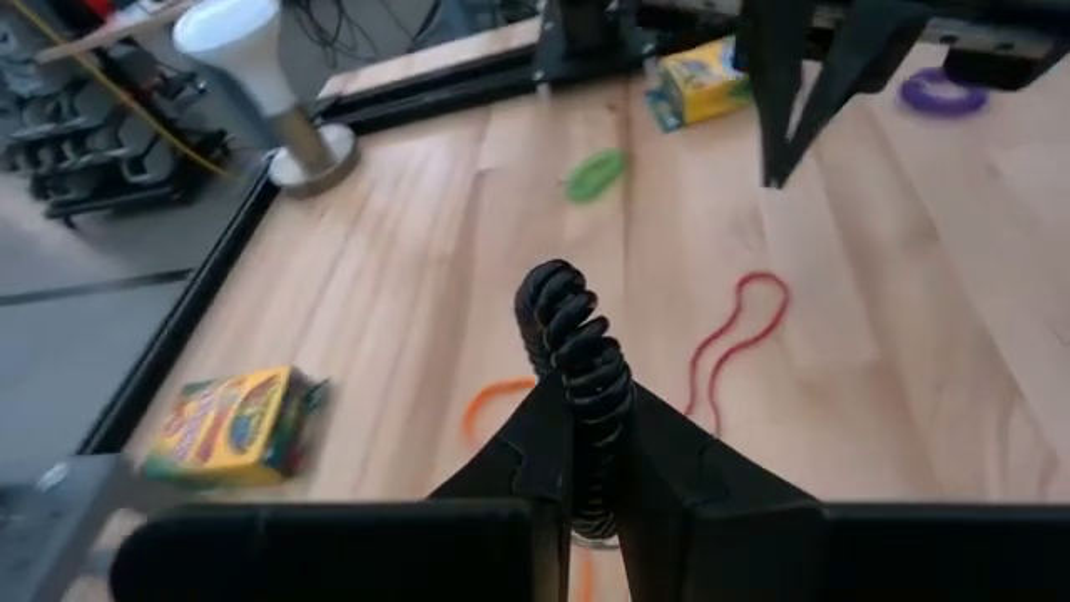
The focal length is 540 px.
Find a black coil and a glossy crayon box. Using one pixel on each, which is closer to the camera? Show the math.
Black coil: at (570, 348), depth: about 9.0 cm
Glossy crayon box: at (231, 440), depth: about 34.4 cm
Compare the depths: 9.0 < 34.4
Closer to the camera: black coil
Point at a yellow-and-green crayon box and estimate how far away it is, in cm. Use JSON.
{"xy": [704, 86], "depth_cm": 43.3}
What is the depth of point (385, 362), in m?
0.39
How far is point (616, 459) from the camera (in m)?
0.09
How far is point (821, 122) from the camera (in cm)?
22.6
